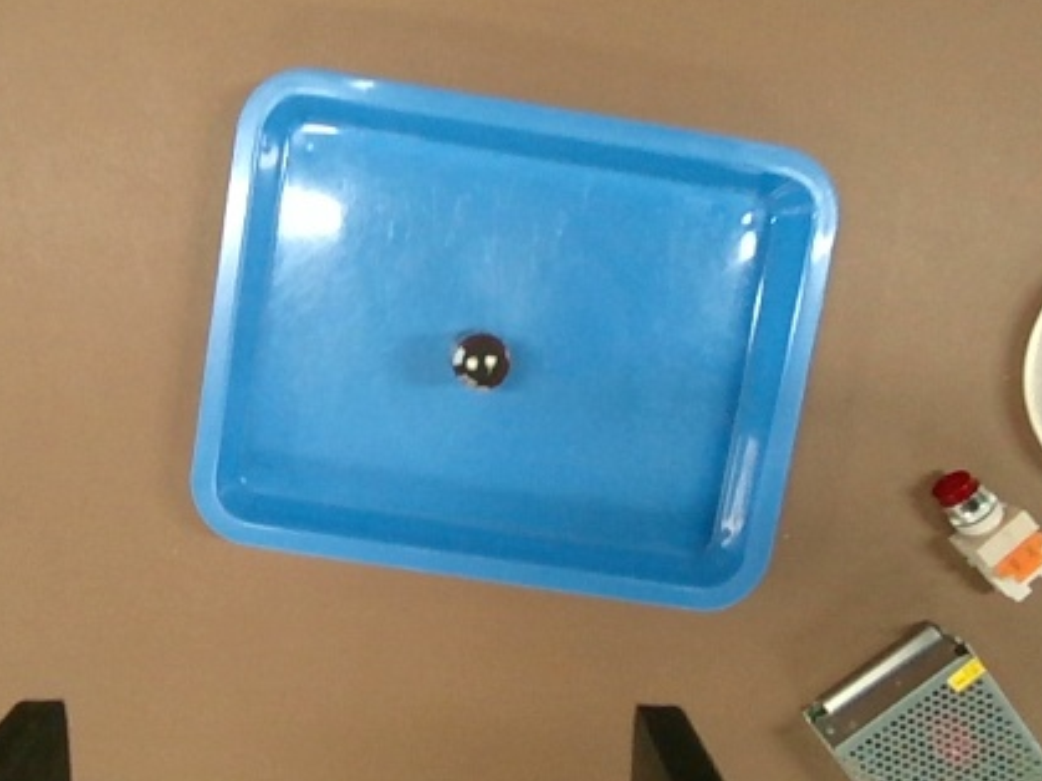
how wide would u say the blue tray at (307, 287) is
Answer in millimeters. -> roughly 334 millimeters
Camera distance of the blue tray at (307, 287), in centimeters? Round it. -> Close to 56 centimeters.
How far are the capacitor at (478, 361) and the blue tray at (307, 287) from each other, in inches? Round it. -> I get 4 inches.
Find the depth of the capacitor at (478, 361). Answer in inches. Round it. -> It's roughly 20 inches from the lens.
